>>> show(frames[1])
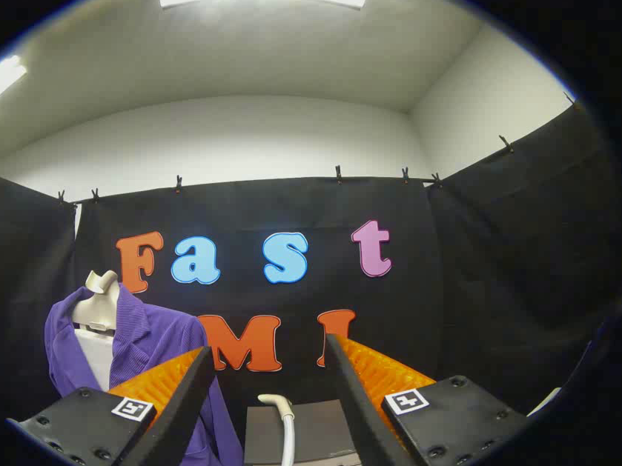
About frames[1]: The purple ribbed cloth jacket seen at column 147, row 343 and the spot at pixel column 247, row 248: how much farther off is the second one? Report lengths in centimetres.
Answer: around 71.0cm
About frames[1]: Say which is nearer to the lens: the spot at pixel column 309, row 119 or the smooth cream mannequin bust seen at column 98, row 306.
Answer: the smooth cream mannequin bust seen at column 98, row 306
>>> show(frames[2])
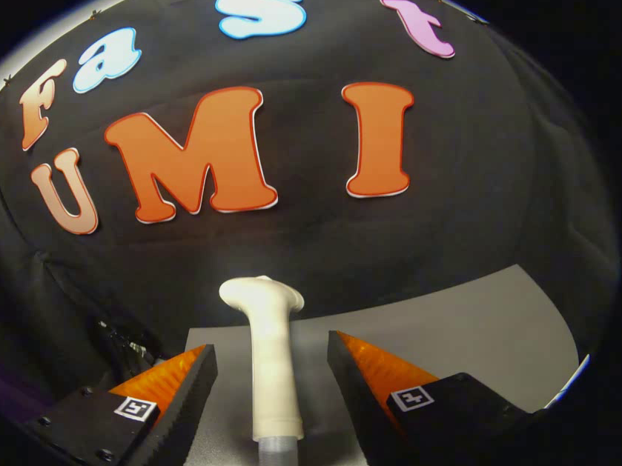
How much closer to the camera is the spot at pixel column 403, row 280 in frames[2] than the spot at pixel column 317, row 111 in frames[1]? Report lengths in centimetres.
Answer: 108.9cm
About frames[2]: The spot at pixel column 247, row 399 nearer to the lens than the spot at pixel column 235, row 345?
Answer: yes
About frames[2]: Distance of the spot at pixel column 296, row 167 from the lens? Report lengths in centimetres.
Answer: around 49.2cm
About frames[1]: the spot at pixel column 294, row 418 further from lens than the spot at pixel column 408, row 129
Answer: no
